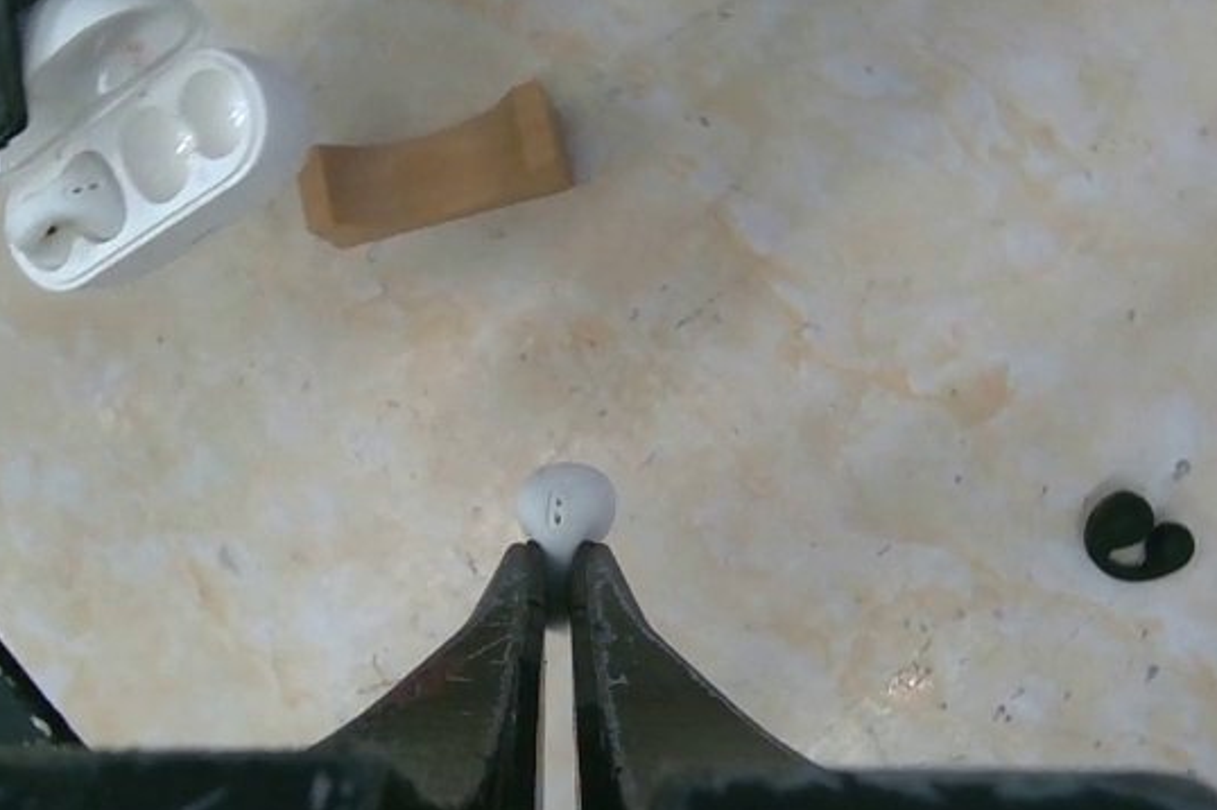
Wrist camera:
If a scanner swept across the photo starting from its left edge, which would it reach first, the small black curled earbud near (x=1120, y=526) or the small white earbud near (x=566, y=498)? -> the small white earbud
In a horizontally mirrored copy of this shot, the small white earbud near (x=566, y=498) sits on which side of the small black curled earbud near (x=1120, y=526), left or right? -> right
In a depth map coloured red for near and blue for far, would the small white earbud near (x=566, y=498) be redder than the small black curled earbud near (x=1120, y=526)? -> yes
